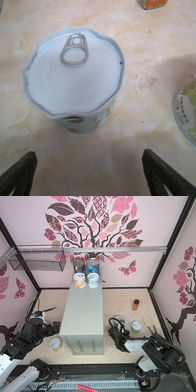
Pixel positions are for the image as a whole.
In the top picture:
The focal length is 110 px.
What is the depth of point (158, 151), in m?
0.11
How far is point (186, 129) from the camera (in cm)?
10.7
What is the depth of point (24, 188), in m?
0.08
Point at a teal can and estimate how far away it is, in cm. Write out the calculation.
Pixel: (72, 79)
Endpoints: (51, 119), (99, 33)
Apparent size = √((99 - 51)² + (119 - 33)²) = 98 px
Physical size ≈ 7.2 cm
Depth = focal length × physical size / apparent size = 110 × 7.2 / 98 = 8.1 cm
